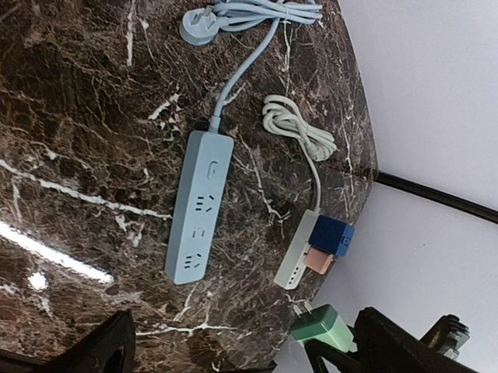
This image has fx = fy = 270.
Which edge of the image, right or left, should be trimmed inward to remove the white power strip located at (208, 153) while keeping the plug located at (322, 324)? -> left
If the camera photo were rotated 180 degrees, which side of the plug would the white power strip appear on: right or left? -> right
